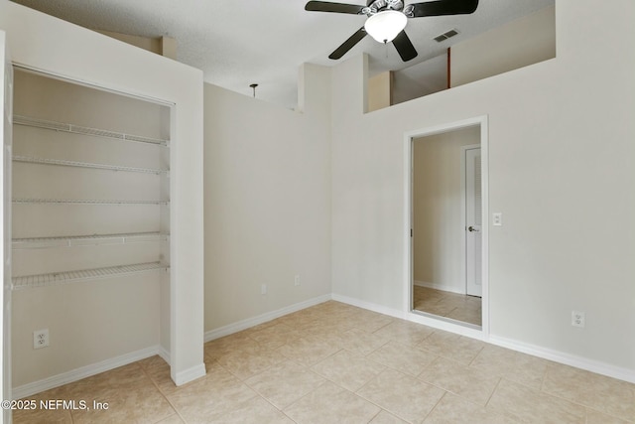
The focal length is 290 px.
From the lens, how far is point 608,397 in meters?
2.03

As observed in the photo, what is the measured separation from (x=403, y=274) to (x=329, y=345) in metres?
1.25

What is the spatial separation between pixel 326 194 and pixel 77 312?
2991 mm

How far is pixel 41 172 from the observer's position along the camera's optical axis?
2.15m

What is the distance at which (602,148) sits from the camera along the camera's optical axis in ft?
7.54

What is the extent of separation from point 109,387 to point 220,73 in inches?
145

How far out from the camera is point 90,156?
2.37 metres

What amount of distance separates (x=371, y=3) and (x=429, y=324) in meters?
3.13

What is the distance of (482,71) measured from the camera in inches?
135

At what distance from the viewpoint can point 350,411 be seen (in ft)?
6.34

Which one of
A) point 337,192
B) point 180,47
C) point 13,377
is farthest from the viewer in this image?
point 337,192

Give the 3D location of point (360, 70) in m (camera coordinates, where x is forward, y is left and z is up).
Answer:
(3.85, -0.57, 1.86)

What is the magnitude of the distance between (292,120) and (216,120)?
3.48 ft

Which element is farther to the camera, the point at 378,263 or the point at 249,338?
the point at 378,263

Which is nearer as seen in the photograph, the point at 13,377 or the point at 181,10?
the point at 13,377

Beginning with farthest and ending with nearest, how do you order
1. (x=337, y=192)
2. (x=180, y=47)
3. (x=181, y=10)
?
(x=337, y=192) > (x=180, y=47) > (x=181, y=10)

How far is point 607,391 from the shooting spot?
6.87 ft

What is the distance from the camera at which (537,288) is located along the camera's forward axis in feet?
8.55

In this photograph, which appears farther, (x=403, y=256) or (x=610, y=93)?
(x=403, y=256)

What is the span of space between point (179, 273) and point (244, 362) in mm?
983

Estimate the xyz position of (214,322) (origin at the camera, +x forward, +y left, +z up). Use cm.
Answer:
(303, 106, -114)

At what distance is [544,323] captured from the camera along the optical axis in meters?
2.57

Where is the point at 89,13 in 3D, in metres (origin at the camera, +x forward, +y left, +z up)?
(2.60, 2.02, 1.76)
